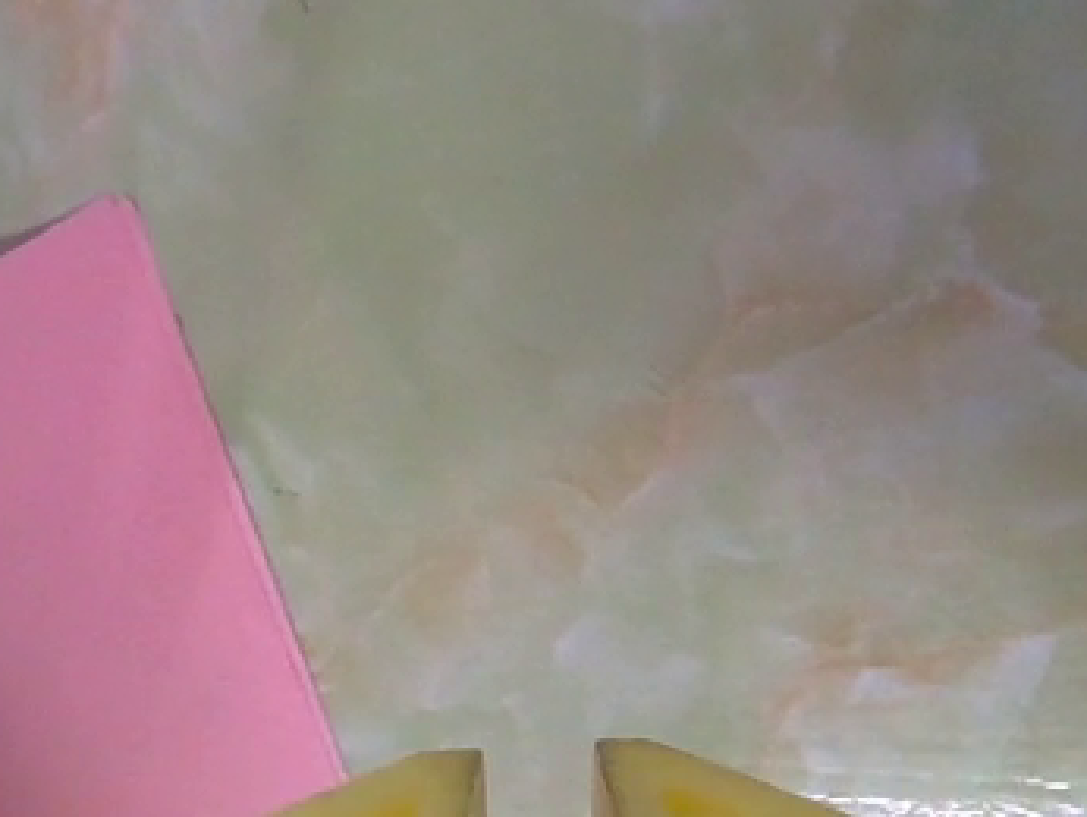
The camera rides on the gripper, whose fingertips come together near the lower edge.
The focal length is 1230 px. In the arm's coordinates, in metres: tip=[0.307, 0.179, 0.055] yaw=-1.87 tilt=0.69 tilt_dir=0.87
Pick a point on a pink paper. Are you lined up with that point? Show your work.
Pink paper: at (54, 579)
Where the gripper would land, going straight down: (783, 611)
Gap right in the image ≈ -0.129 m
Gap up in the image ≈ -0.024 m (as if seen from straight overhead; perspective puts the point's pixel above the landing spot)
Image right, in the arm's axes = (cos(yaw), sin(yaw)) = (cos(-1.87), sin(-1.87)) = (-0.295, -0.956)
Image up, in the arm's axes = (-sin(yaw), cos(yaw)) = (0.956, -0.295)
Move = gap right * image right + gap up * image up = -0.129 * (-0.295, -0.956) + (-0.024) * (0.956, -0.295) = (0.015, 0.130) m
New position = tip + move = (0.307, 0.179) + (0.015, 0.130) = (0.322, 0.309) m
Length of the move = sqrt(0.015^2 + 0.130^2) = 0.131 m
Lined up (within 0.02 m)? 0.131 >= 0.02, so no
